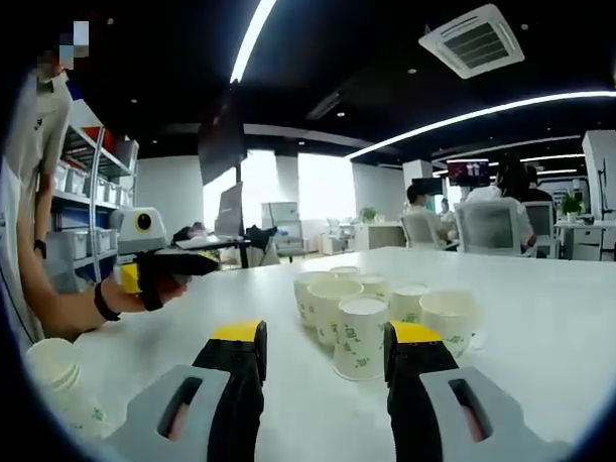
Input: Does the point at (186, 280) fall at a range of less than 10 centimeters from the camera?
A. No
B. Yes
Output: A
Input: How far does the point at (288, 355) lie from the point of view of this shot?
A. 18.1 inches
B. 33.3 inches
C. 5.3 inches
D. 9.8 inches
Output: D
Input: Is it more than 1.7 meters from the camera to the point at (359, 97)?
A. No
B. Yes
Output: B
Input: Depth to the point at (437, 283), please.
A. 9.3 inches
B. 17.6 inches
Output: B
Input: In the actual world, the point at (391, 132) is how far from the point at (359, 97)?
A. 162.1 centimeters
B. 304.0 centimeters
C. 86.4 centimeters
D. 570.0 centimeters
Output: A
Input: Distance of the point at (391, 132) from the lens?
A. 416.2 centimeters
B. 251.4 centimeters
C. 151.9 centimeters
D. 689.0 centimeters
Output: A
